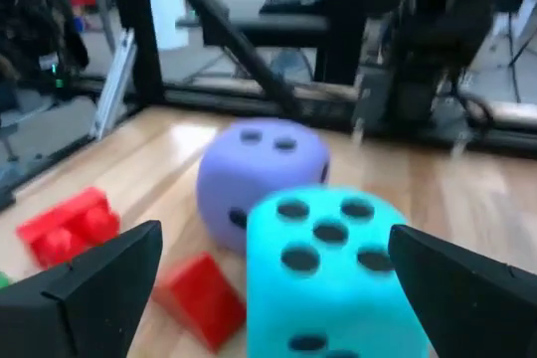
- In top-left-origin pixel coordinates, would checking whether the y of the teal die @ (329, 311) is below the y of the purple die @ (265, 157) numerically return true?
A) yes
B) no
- B
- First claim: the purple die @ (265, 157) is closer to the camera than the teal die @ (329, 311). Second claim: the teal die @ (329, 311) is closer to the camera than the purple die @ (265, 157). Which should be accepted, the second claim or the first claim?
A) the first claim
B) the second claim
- B
